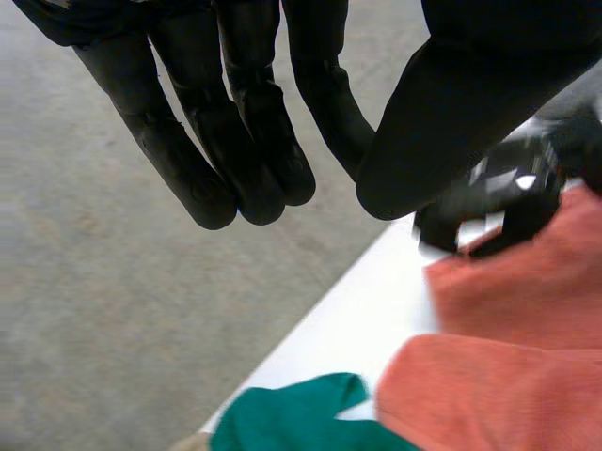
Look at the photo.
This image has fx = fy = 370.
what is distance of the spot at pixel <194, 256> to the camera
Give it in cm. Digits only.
68.3

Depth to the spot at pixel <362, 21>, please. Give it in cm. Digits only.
83.4

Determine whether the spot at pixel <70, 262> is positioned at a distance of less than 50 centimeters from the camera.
No

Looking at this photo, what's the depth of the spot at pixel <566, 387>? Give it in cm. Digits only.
30.6

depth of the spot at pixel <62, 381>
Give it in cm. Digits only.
59.7

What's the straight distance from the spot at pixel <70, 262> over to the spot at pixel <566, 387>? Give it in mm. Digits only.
675

